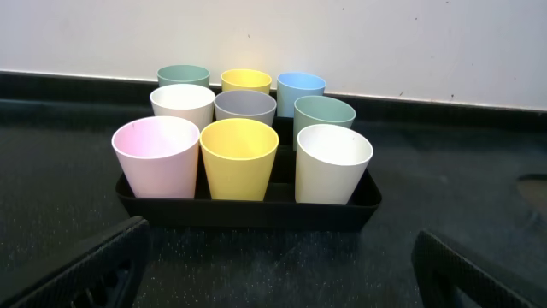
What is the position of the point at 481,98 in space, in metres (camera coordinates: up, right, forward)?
(0.107, 0.410, 0.525)

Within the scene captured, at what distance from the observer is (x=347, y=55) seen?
0.47 metres

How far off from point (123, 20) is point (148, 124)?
25.3 centimetres

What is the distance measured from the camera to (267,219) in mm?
276

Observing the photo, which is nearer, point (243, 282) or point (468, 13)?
point (243, 282)

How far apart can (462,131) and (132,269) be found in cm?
62.9

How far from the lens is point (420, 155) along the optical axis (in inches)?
17.69

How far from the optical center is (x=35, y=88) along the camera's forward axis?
0.46m

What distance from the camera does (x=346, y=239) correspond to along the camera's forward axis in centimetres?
28.9

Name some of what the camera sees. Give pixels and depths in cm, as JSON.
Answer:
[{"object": "shallow black tray", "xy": [248, 212], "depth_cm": 26.7}]

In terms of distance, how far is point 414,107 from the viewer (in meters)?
0.51

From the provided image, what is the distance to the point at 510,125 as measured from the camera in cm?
54.5

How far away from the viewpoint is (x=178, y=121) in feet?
0.93

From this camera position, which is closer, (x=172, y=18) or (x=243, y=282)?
(x=243, y=282)

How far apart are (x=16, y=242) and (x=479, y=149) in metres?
0.66

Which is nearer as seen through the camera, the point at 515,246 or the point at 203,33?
the point at 515,246

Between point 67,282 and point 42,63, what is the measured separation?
1.765 ft

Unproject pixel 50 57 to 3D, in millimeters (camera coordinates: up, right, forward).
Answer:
(158, -353, 447)
